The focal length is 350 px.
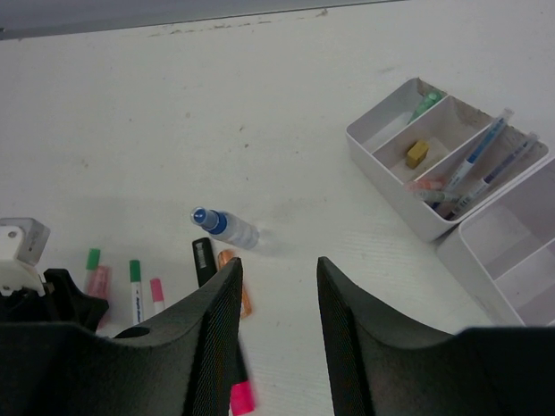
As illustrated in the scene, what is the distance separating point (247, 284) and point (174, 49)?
1.251 ft

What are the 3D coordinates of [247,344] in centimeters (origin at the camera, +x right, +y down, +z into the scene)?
(-3.6, 16.2, 41.4)

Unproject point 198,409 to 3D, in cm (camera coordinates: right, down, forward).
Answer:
(-1.7, 4.2, 7.3)

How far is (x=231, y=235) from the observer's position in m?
0.367

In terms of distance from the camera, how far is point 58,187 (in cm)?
54.9

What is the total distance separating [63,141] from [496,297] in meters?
0.625

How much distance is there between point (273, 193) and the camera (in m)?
0.450

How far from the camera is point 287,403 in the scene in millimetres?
387

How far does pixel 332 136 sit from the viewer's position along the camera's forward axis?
0.447 meters

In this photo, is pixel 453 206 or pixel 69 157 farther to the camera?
pixel 69 157

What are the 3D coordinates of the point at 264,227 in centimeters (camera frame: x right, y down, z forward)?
(-1.6, 2.4, 44.3)

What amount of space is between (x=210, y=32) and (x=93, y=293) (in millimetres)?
416

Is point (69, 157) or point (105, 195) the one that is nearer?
point (105, 195)

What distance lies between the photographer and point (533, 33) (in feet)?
1.345

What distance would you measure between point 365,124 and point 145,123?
13.05 inches

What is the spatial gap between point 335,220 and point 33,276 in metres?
0.314

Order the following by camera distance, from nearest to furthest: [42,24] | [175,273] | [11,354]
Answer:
[11,354] → [175,273] → [42,24]

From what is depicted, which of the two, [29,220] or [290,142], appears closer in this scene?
[29,220]

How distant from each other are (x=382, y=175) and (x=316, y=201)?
0.352 ft

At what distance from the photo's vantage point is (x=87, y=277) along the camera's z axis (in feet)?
1.607

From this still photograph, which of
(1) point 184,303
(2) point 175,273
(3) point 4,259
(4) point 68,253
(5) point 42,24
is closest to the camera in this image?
(1) point 184,303

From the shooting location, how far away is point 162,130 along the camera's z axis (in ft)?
1.707

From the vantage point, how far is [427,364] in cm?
4.3
